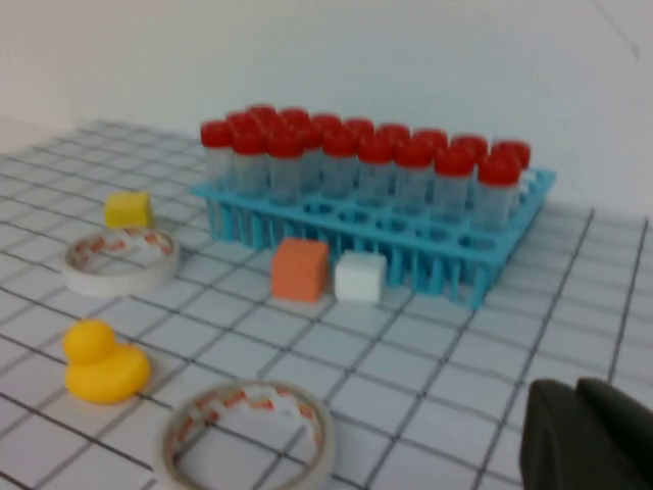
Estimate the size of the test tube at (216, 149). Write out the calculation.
Real size ≈ 5.7 cm
Edge pixels: (214, 120), (221, 189)
Apparent size = sqrt((221 - 214)^2 + (189 - 120)^2) = 69 px
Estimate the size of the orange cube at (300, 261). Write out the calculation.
Real size ≈ 4.5 cm
Edge pixels: (296, 299), (303, 239)
Apparent size = sqrt((303 - 296)^2 + (299 - 239)^2) = 60 px
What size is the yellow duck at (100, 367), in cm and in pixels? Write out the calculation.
Real size ≈ 5.2 cm
Edge pixels: (63, 338), (134, 394)
Apparent size = sqrt((134 - 63)^2 + (394 - 338)^2) = 90 px
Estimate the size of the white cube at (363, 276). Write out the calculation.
Real size ≈ 3.7 cm
Edge pixels: (334, 274), (385, 279)
Apparent size = sqrt((385 - 334)^2 + (279 - 274)^2) = 51 px
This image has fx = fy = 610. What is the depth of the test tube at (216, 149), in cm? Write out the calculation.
Distance = focal length * real size / apparent size = 610 * 5.7 / 69 = 50.4 cm
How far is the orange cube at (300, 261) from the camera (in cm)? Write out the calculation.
Distance = focal length * real size / apparent size = 610 * 4.5 / 60 = 45.8 cm
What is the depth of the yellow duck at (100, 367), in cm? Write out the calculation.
Distance = focal length * real size / apparent size = 610 * 5.2 / 90 = 35.2 cm
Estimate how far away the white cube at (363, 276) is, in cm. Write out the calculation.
Distance = focal length * real size / apparent size = 610 * 3.7 / 51 = 44.3 cm
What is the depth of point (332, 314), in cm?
44.0
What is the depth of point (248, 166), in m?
0.50
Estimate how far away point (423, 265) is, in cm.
45.6
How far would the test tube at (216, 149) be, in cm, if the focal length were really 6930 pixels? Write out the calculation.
Distance = focal length * real size / apparent size = 6930 * 5.7 / 69 = 572.5 cm
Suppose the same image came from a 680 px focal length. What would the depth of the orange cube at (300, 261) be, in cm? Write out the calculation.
Distance = focal length * real size / apparent size = 680 * 4.5 / 60 = 51.0 cm
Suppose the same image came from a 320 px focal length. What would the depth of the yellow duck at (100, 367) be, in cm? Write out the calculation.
Distance = focal length * real size / apparent size = 320 * 5.2 / 90 = 18.5 cm
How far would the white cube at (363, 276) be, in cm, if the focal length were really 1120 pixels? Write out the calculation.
Distance = focal length * real size / apparent size = 1120 * 3.7 / 51 = 81.3 cm
